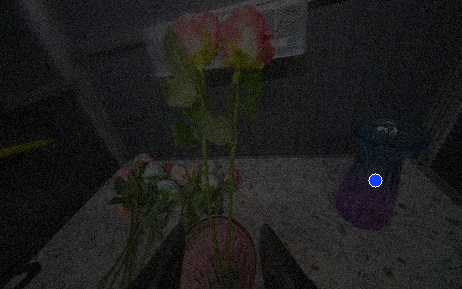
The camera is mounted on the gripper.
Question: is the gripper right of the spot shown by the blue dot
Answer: No

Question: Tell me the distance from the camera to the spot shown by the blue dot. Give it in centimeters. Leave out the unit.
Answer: 31.7

